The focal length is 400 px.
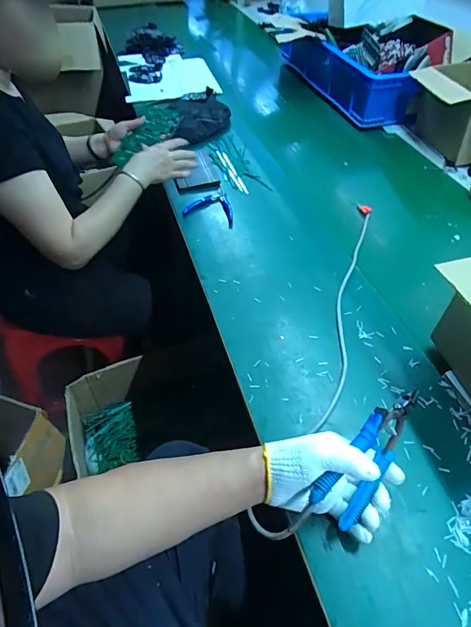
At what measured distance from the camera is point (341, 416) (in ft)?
1.89

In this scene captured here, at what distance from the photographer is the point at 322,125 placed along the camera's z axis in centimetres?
127.0

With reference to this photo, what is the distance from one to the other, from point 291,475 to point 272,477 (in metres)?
0.02

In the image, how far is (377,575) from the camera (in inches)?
17.67

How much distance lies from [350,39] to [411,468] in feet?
4.42

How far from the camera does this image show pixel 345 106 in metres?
1.31

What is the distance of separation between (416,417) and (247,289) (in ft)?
1.13

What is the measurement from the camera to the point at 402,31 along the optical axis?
1.24 metres

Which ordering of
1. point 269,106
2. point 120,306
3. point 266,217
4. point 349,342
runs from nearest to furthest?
point 349,342 → point 266,217 → point 120,306 → point 269,106

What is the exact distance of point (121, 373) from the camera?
1005 mm

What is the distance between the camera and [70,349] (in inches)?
41.16

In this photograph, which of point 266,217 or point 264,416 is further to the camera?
point 266,217

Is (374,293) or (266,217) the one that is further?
(266,217)

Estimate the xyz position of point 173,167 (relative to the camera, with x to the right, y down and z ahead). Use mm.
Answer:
(-130, -305, 843)

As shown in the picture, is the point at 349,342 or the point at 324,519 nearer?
the point at 324,519

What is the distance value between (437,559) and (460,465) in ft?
0.41

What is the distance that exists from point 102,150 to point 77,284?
326 millimetres

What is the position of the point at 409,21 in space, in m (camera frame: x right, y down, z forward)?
(0.542, -0.911, 1.259)

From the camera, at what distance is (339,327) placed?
67.5 centimetres

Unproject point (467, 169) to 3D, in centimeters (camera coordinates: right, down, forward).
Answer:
(61.0, -38.0, 106.5)

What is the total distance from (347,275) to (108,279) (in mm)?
558

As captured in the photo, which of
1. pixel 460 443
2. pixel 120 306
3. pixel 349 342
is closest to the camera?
pixel 460 443

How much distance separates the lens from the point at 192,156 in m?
0.89
